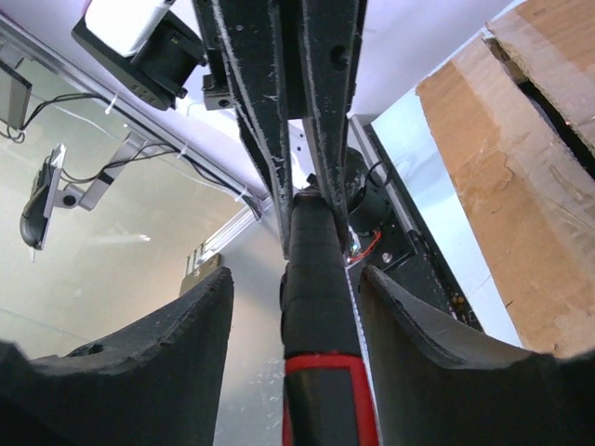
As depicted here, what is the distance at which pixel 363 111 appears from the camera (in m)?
0.84

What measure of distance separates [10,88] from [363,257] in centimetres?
60.5

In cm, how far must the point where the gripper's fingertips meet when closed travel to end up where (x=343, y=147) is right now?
5.9

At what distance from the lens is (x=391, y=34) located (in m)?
0.75

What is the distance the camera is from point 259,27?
14.2 cm

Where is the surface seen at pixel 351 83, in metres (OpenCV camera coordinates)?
(0.022, -0.056, 0.161)

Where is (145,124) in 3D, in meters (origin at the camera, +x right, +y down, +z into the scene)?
(-0.302, -0.195, 0.791)

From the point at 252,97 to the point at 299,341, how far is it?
0.10 metres

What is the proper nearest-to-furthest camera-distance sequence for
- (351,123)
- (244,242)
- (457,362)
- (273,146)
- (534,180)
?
(457,362)
(273,146)
(534,180)
(351,123)
(244,242)

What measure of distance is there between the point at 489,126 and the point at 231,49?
0.20 meters

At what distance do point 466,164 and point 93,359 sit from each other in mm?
265

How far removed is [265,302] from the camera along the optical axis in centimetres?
73.3

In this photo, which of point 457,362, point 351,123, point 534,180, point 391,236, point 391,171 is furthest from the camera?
point 351,123

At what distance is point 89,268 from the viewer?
3.527ft

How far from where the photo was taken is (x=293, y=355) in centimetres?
8.3

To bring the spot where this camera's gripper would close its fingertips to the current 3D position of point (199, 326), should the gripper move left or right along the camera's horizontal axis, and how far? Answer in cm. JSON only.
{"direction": "left", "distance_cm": 2.3}

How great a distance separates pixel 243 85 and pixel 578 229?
0.555 ft

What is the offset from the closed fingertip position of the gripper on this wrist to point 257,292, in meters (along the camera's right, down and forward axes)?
(-0.077, 0.116, 0.624)

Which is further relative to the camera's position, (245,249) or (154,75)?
(245,249)

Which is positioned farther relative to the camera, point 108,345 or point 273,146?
point 273,146

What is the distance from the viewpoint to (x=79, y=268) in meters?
1.07

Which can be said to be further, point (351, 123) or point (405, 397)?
point (351, 123)

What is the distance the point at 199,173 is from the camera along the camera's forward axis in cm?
86.8

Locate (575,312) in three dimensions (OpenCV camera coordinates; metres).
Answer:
(0.123, 0.040, 0.176)

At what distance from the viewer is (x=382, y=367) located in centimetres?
10.6

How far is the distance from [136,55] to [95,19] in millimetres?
61

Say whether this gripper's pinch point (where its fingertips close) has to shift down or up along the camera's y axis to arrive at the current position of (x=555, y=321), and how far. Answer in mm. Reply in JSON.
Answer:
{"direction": "down", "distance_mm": 27}
